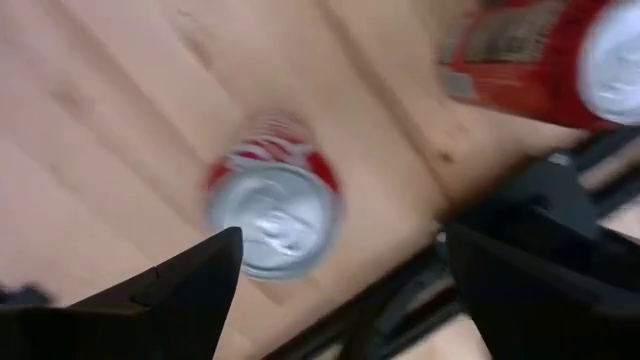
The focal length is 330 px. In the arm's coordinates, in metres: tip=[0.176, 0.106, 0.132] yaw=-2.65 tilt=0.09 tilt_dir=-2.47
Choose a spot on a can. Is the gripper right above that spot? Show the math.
Can: pixel (274, 188)
Spot straight below the gripper: (337, 204)
Error right in the image ~ -0.025 m
Error up in the image ~ 0.010 m
Image right, in the arm's axes = (cos(yaw), sin(yaw)) = (cos(-2.65), sin(-2.65)) = (-0.882, -0.472)
Image up, in the arm's axes = (-sin(yaw), cos(yaw)) = (0.472, -0.882)
Move = error right * image right + error up * image up = -0.025 * (-0.882, -0.472) + 0.010 * (0.472, -0.882) = (0.027, 0.003) m
New position = tip + move = (0.176, 0.106) + (0.027, 0.003) = (0.203, 0.109) m
Length of the move = sqrt(0.027**2 + 0.003**2) = 0.027 m
Lined up (within 0.02 m)? 0.027 >= 0.02, so no
